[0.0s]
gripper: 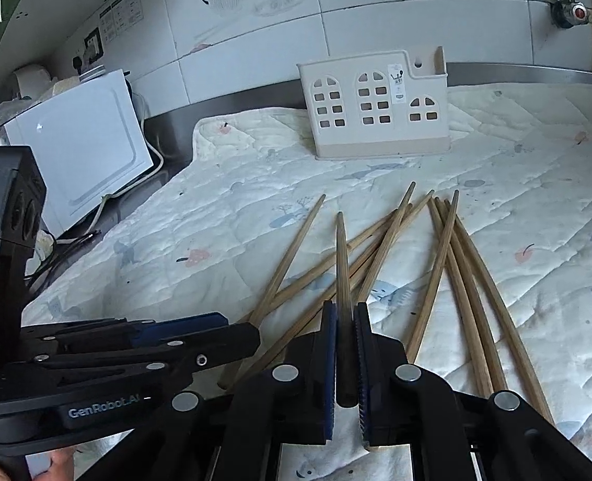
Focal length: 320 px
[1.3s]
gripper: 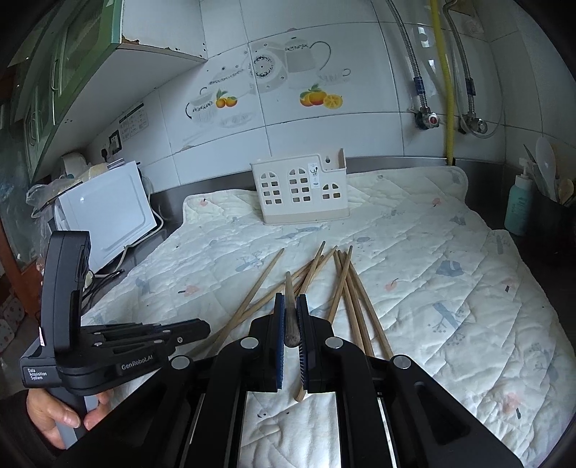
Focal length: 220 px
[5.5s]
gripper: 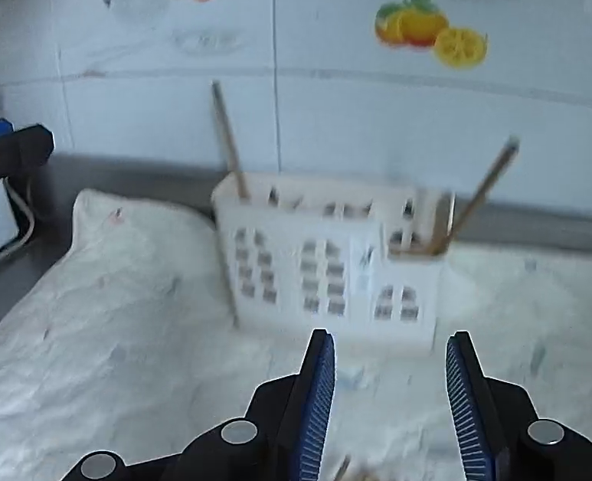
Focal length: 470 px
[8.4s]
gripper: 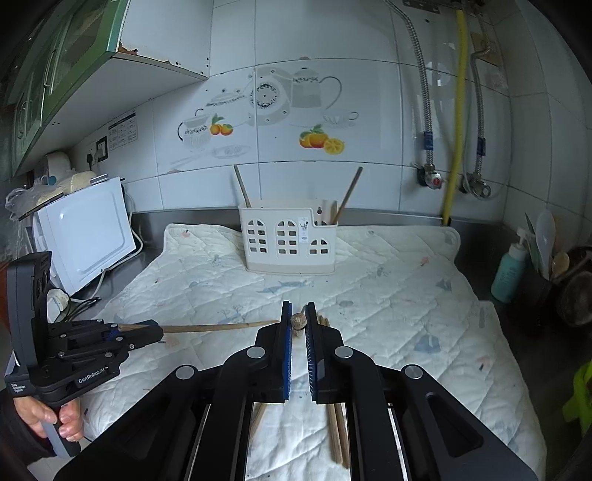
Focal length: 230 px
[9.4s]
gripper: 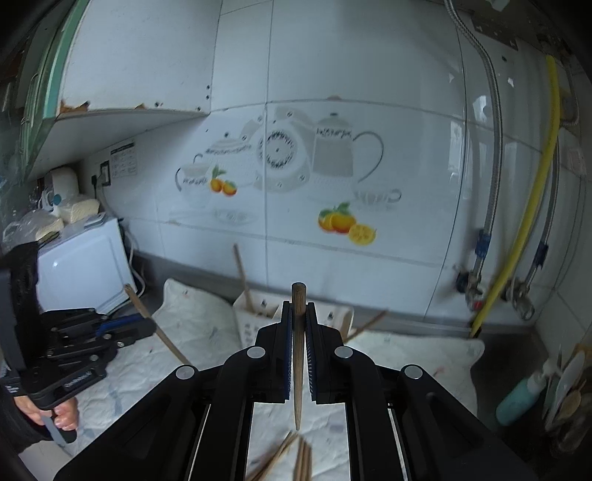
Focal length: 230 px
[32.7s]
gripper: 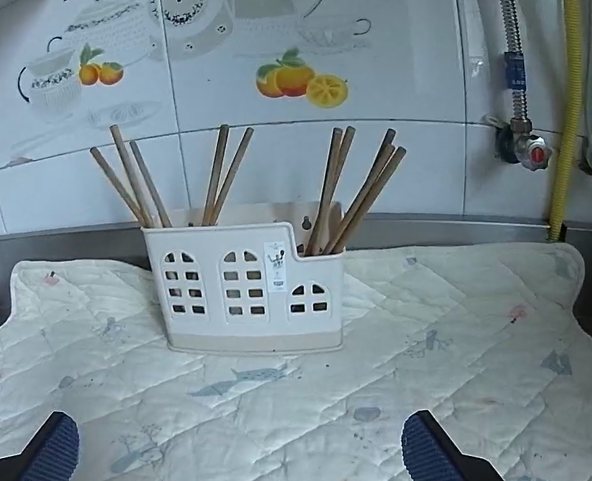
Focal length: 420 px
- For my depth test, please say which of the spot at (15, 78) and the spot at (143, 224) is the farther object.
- The spot at (15, 78) lies farther out.
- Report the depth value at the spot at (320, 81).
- It's roughly 43.7 cm from the lens.
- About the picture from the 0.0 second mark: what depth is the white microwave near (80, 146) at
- 50.8 cm.
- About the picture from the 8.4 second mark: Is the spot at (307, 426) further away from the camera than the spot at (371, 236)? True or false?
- False.
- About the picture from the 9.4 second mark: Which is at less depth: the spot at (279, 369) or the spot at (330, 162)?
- the spot at (279, 369)
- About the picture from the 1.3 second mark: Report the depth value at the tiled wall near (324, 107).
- About 44.3 cm from the camera.
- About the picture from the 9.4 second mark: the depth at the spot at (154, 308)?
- It's about 55.3 cm away.
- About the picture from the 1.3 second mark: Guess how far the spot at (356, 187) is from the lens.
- About 48.7 cm from the camera.
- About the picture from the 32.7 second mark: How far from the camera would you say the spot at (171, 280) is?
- That's 40.4 cm.
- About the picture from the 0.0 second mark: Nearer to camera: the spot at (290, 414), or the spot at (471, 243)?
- The spot at (290, 414) is the nearer one.
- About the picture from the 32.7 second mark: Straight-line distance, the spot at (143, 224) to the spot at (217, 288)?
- They're about 9.6 cm apart.
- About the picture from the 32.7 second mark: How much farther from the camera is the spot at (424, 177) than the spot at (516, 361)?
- The spot at (424, 177) is farther by 8.5 cm.
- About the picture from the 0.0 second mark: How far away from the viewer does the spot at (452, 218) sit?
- I'd say 24.3 cm.
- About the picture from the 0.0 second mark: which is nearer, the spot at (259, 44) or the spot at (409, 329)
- the spot at (409, 329)
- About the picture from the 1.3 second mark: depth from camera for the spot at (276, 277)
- Close to 31.9 cm.
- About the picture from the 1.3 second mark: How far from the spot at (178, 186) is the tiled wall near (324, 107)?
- It's about 50.5 cm.
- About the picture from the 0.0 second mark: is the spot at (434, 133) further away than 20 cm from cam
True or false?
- True.
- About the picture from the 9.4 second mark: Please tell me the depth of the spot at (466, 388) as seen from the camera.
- I'd estimate 30.7 cm.
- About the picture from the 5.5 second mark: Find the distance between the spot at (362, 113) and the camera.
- I'd say 42.8 cm.
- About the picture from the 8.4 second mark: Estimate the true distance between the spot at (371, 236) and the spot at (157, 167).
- Straight line: 62.7 cm.
